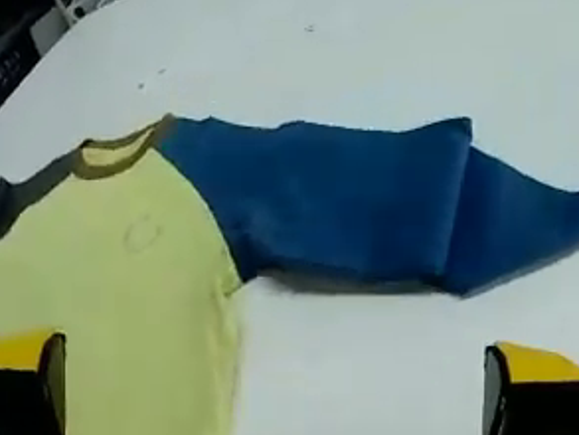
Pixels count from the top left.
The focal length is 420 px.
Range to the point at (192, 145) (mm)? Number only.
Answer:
334
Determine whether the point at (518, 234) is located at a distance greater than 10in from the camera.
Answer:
No
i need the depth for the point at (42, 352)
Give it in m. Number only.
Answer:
0.084
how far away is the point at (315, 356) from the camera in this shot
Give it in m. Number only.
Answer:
0.211
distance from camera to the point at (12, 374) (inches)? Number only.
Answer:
3.0
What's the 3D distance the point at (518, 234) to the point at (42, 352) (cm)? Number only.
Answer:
22.8
